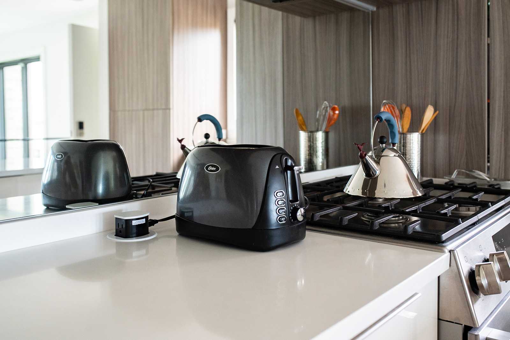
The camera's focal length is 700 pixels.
Depth to the stainless steel kettle located at (383,168), please. Roughly is fine.
About 1.6 m
Is it the gas burner located at (387,222) or the stainless steel kettle located at (383,168) that's larger?
The stainless steel kettle
